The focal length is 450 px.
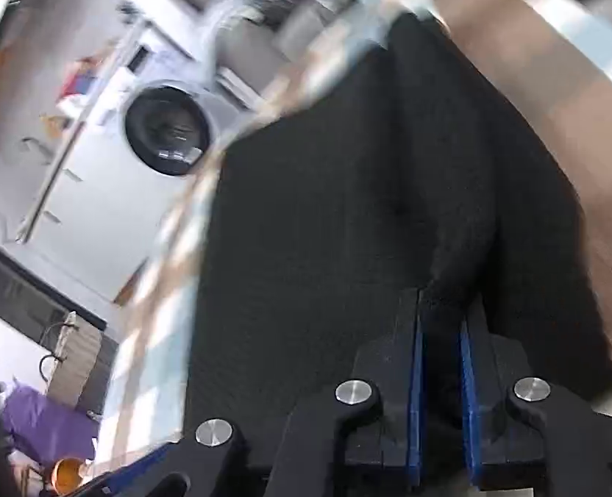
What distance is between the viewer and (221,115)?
2191mm

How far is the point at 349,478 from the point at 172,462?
3.1 centimetres

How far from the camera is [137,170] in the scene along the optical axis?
251.6 cm

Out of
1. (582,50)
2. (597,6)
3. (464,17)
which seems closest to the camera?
(582,50)

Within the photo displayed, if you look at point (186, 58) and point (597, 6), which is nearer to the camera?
point (597, 6)

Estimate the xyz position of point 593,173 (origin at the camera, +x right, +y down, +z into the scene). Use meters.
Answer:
(0.125, -0.031, 0.167)

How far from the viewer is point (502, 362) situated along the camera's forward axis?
8.6cm

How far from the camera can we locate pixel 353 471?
7.1 cm

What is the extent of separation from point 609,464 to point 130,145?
8.182ft

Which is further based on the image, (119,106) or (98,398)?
(119,106)

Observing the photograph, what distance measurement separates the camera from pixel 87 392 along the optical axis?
5.160 ft

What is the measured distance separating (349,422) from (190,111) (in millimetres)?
2219

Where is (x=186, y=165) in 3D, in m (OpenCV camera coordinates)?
(-0.653, -0.415, 2.330)

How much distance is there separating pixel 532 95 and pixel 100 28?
3107mm

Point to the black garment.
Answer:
[357,201]

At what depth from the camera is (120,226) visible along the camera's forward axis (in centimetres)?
282.7

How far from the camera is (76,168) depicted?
100.54 inches

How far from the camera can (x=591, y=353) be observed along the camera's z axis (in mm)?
133
